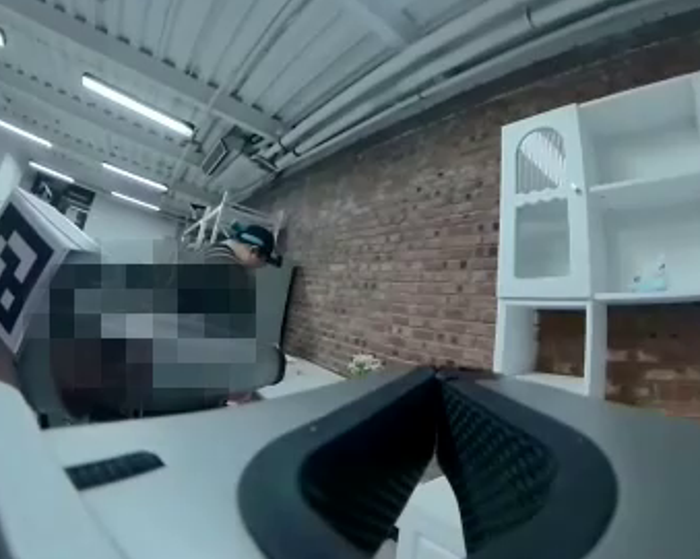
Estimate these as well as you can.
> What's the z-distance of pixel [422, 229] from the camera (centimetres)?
About 169.0 centimetres
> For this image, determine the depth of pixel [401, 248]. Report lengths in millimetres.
About 1808 millimetres
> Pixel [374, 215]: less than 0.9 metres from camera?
No
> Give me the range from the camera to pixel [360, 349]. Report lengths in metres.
About 1.967 metres
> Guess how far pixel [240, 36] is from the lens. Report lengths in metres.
About 1.971 metres
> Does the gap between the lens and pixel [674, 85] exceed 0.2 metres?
Yes
